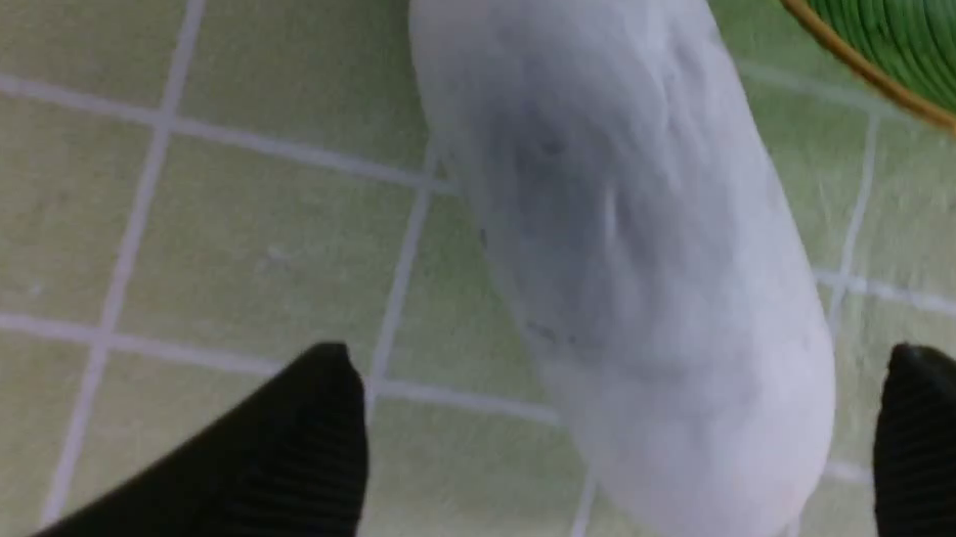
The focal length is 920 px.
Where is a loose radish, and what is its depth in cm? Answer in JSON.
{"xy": [603, 191], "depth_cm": 14.2}
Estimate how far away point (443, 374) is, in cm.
18.1
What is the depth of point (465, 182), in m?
0.15
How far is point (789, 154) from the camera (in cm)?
20.5
